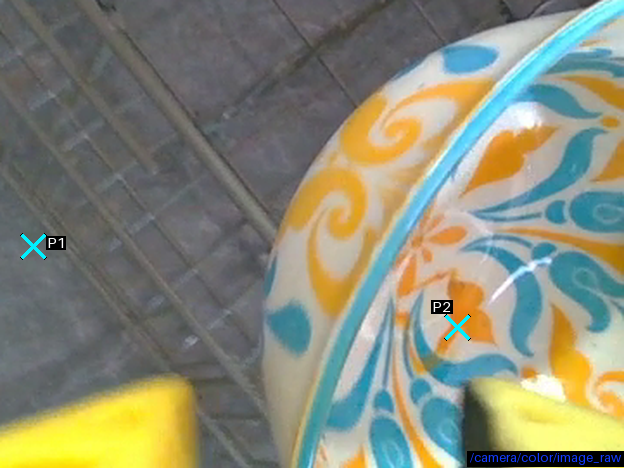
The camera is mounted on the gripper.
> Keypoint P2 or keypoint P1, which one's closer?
keypoint P2
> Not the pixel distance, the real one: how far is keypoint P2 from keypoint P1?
30.5cm
